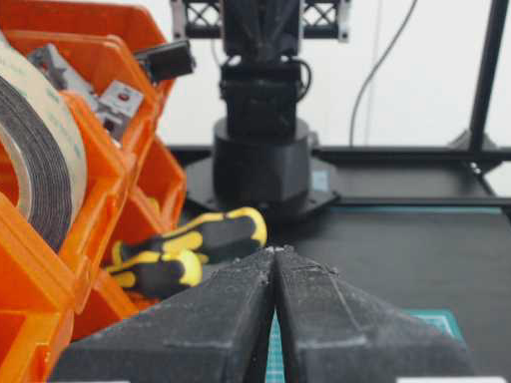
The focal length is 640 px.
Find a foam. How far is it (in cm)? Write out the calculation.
Position in the image: (35, 140)
Edge pixels: (2, 144), (70, 115)
Apparent size = √((70 - 2)² + (144 - 115)²) = 74 px
True size ≈ 2.9 cm
Distance from the camera = focal length · true size / apparent size = 640 · 2.9 / 74 = 25.1 cm
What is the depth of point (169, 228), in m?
0.47
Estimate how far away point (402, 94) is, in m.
1.91
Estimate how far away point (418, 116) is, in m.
1.95
